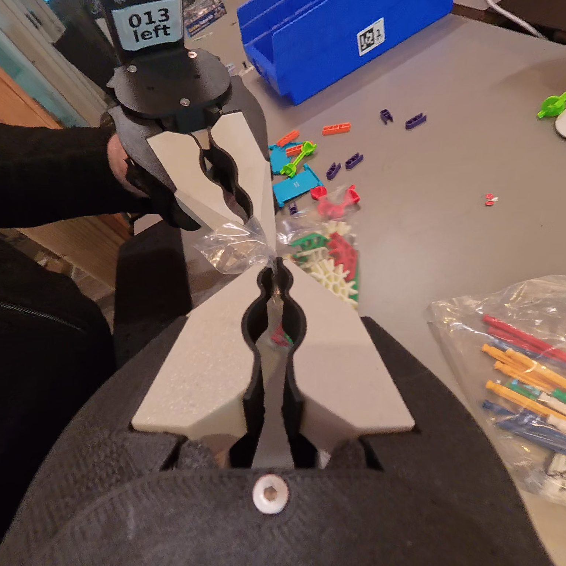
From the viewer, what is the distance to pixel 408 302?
0.831 ft

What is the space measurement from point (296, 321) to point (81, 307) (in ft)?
0.96

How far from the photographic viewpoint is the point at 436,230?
0.919 feet

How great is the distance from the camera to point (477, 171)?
0.30m

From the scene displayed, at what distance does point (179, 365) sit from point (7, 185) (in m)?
0.35

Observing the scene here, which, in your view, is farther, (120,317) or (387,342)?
(120,317)

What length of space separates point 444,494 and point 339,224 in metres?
0.17

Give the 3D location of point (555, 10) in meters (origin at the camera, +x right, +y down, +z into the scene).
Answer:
(0.329, -0.328, 0.378)

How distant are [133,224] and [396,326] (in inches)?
17.31

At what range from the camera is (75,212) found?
0.33 meters

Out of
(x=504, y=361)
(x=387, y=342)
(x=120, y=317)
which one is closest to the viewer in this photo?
(x=387, y=342)

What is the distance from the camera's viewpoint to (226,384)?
0.07 metres

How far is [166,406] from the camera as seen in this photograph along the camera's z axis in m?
0.07

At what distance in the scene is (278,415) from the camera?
0.790 ft

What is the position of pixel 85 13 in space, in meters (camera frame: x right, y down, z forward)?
(-3.089, -4.191, 4.642)

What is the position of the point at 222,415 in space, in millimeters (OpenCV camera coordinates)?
(-14, 30, 65)

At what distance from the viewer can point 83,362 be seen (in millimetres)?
269

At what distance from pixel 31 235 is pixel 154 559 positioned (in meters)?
0.82

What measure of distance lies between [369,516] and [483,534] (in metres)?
0.02

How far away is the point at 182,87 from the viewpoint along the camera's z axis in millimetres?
189

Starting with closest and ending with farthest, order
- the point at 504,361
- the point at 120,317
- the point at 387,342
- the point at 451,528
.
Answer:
the point at 451,528
the point at 387,342
the point at 504,361
the point at 120,317
